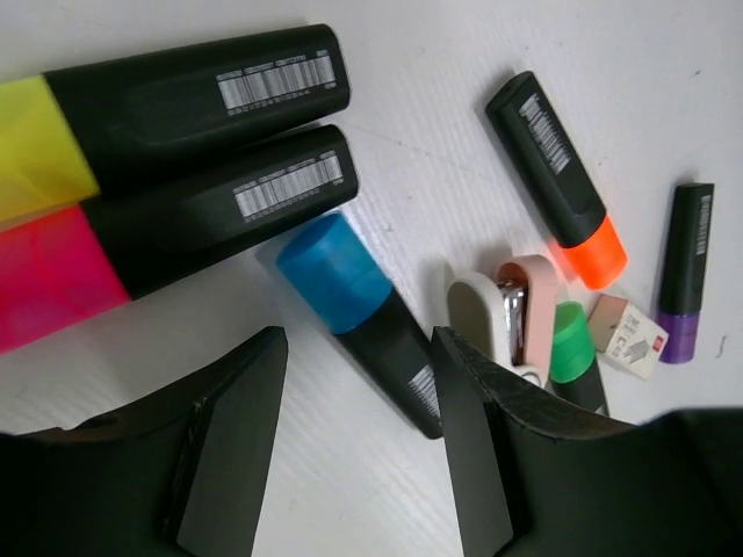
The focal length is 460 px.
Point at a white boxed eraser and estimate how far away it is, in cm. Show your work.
Pixel: (627, 342)
Opposite edges: (611, 361), (638, 309)
Size in the image = √((638 - 611)² + (361 - 309)²) = 59 px
True size ≈ 3.0 cm
Depth = focal length · true size / size in the image = 460 · 3.0 / 59 = 23.4 cm
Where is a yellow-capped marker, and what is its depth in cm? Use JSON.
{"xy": [175, 103], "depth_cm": 10.7}
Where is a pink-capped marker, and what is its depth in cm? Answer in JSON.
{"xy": [196, 221], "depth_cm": 11.7}
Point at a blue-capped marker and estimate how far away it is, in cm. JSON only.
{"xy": [359, 306], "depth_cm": 14.6}
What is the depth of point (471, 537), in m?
0.092
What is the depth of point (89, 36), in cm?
10.8
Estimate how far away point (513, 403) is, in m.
0.082
